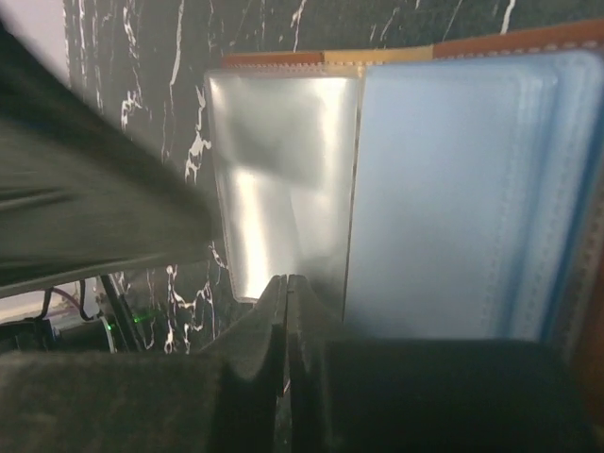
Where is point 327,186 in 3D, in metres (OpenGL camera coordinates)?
(0.008, 0.012, -0.121)

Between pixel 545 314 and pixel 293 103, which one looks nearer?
pixel 545 314

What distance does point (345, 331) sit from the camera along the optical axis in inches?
3.51

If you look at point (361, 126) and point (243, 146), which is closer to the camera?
point (361, 126)

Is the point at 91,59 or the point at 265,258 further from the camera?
the point at 91,59

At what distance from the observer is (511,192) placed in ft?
0.258

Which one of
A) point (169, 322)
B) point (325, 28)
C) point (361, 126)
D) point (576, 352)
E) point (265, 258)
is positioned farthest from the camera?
point (169, 322)

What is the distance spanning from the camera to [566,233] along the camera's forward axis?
74mm

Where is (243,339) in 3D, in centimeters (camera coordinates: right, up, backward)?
(-1.2, -2.3, -8.4)

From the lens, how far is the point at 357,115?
0.106 meters

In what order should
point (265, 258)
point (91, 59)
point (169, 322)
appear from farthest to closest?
point (91, 59), point (169, 322), point (265, 258)

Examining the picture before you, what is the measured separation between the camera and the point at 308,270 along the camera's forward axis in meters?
0.136

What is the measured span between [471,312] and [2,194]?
12.0 cm

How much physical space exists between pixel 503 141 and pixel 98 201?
0.097m

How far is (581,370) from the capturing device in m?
0.078

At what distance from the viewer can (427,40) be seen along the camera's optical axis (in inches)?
4.03

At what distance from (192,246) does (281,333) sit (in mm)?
41

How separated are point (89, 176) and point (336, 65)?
2.88 inches

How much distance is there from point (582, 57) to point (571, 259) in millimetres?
35

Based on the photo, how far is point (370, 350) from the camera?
0.033 metres

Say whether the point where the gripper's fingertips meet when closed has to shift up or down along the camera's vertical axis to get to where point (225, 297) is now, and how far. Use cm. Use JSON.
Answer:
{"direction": "down", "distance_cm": 2.0}

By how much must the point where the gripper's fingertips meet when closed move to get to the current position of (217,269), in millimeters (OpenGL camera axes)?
(-36, -5, -78)

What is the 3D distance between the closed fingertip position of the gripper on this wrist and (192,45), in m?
0.134

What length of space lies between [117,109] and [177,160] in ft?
0.455

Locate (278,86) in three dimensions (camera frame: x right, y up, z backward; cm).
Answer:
(-0.7, 4.3, -12.5)

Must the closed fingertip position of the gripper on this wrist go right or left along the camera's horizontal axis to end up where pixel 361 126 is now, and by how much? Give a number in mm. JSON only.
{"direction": "right", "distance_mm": 26}

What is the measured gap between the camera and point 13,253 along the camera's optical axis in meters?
0.114
